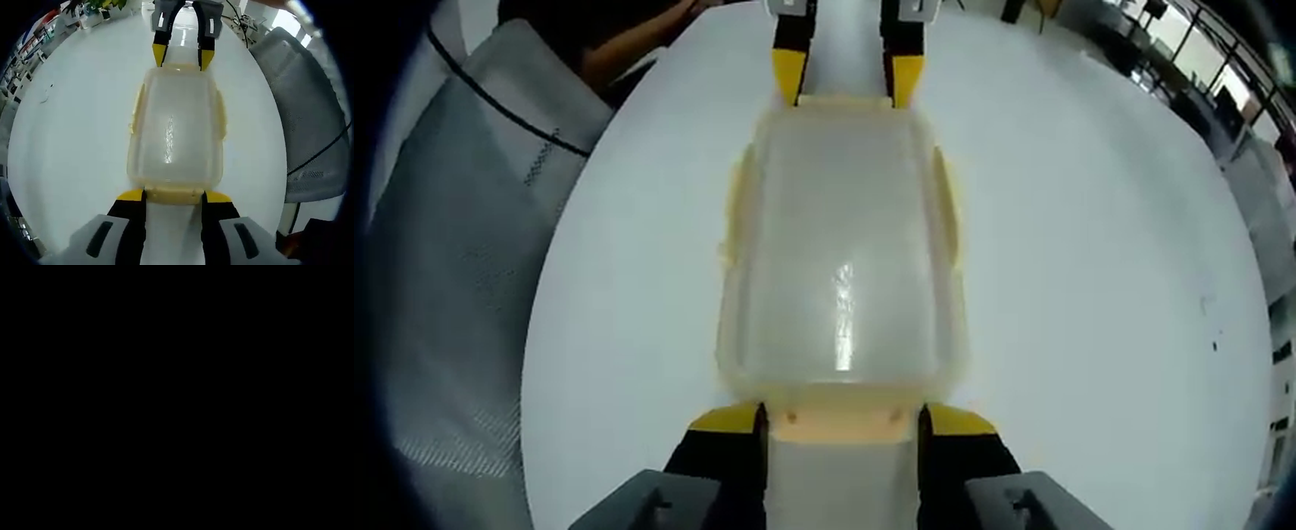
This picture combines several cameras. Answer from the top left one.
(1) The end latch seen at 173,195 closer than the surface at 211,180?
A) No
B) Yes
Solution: B) Yes
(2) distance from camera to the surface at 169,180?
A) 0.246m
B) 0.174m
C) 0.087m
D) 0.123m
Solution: D) 0.123m
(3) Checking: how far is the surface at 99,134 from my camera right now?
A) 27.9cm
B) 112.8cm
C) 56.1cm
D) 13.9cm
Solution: D) 13.9cm
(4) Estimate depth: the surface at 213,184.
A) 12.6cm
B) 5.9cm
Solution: A) 12.6cm
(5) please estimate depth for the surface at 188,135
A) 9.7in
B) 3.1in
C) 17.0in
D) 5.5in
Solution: D) 5.5in
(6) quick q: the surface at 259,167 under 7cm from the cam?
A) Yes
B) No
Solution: B) No
